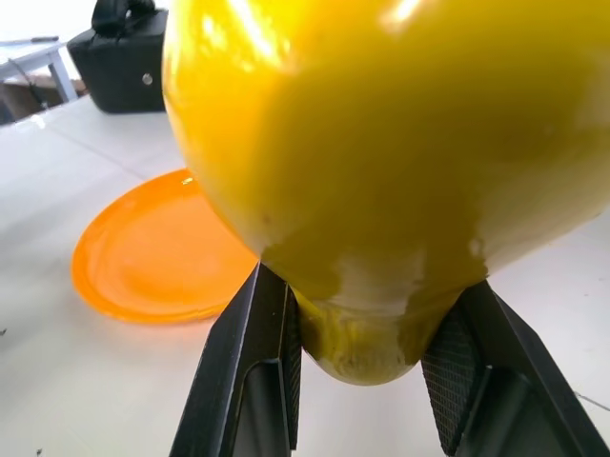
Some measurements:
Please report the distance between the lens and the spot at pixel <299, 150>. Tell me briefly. 55 millimetres from the camera.
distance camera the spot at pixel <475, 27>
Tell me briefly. That's 45 millimetres.
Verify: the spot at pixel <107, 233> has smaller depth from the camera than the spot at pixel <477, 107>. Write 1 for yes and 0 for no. 0
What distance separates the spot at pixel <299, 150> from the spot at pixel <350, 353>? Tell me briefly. roughly 41 millimetres
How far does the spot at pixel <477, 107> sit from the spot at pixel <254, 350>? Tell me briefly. I'd say 49 millimetres.
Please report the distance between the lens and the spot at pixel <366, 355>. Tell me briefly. About 72 millimetres from the camera.
